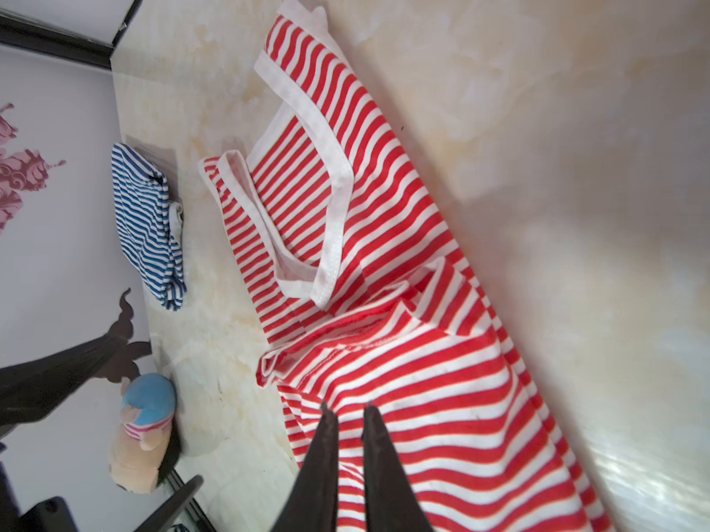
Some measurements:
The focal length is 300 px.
1. distance from camera to pixel (406, 36)?
~14.8 centimeters
2. Find the difference in distance from the camera, pixel (120, 362) versus pixel (424, 81).
~44.2 centimeters
3. Find the distance between the plush doll @ (143, 428) and the camera.
~45.5 centimeters
4. Pixel (458, 141) is how far from the camera?
~14.1 centimeters
5. Estimate how far from the lens pixel (21, 410) is.
~18.4 centimeters
6. Ranking pixel (652, 33) and pixel (410, 110) by distance from the camera, which comes out farther?
pixel (410, 110)
7. Could you tell me how far apart pixel (120, 362) and the plush doll @ (143, 428) really are?
~20.3 centimeters
